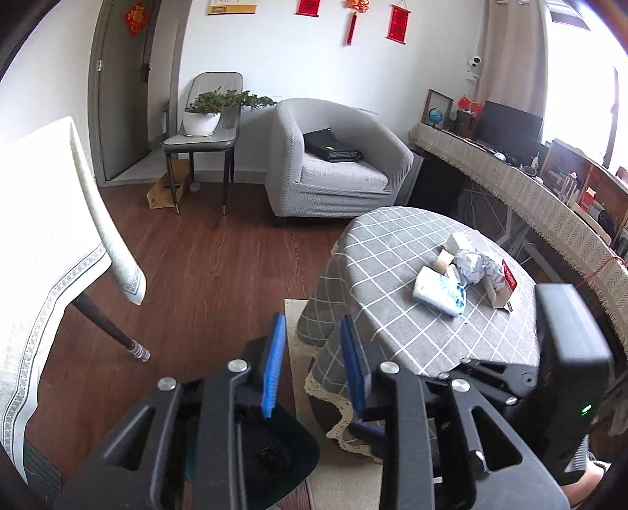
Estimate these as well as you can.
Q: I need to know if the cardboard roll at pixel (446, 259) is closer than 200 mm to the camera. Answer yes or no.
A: no
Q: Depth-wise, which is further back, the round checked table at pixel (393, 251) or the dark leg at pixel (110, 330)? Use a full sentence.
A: Comparing how far the round checked table at pixel (393, 251) and the dark leg at pixel (110, 330) are from the camera, the farther is the dark leg.
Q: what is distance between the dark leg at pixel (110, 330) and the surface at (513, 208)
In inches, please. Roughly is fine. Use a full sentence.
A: The direct distance between the dark leg at pixel (110, 330) and the surface at (513, 208) works out to 62 in.
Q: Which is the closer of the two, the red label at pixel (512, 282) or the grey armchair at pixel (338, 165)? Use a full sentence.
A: Checking the red label at pixel (512, 282) against the grey armchair at pixel (338, 165), the one with less depth is the red label.
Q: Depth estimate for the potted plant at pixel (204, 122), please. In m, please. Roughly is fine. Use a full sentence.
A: From the lens, the potted plant at pixel (204, 122) is about 1.05 m away.
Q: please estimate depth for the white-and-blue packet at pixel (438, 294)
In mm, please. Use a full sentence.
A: Measured from the camera, the white-and-blue packet at pixel (438, 294) is 281 mm away.
